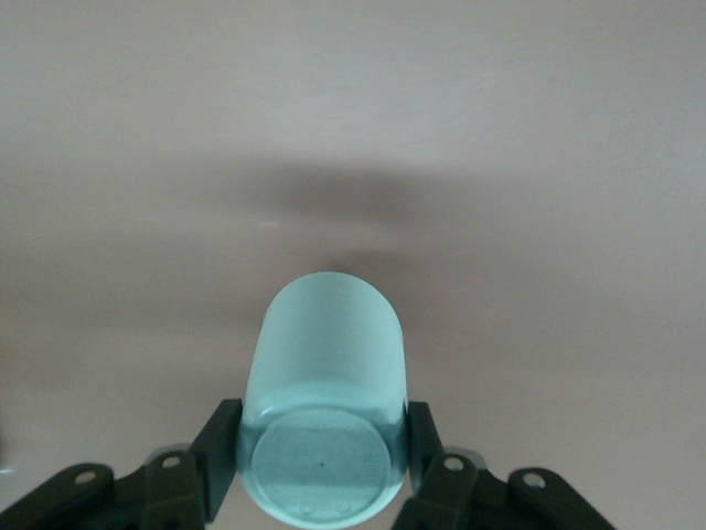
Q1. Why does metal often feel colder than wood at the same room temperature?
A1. Metal conducts heat away from your skin faster than wood does.

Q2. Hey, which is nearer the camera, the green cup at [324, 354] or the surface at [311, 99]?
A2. the green cup at [324, 354]

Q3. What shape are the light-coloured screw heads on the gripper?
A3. They look round.

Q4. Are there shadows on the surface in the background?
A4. Yes, soft ones.

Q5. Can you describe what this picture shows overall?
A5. A black two-fingered gripper holds a pale turquoise cup, with its base facing the camera. Behind it is a plain greyish-beige surface with soft, blurry shadows and a bright patch of light.

